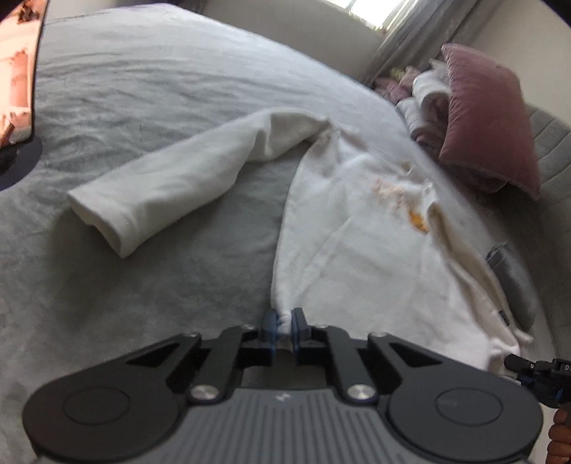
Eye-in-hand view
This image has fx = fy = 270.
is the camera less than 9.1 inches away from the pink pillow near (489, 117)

no

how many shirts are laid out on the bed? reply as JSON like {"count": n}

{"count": 1}

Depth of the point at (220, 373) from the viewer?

about 2.7 inches

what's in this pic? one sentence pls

A light long-sleeved shirt is spread out on a grey bed, with a maroon pillow towards the back and a dark gripper at the bottom edge.

